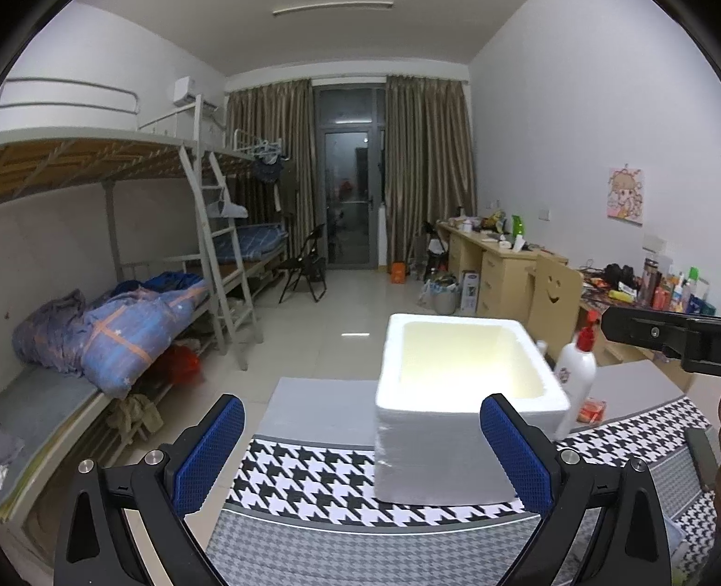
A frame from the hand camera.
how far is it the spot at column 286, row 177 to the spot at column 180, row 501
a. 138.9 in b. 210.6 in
a
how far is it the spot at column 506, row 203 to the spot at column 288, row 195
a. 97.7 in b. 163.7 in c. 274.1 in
a
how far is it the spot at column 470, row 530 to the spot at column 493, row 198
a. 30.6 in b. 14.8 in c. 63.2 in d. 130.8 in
d
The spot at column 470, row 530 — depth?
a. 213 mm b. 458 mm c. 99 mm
a
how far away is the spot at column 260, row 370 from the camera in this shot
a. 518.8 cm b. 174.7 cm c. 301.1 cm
b
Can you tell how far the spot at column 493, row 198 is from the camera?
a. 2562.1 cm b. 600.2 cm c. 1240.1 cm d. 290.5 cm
d
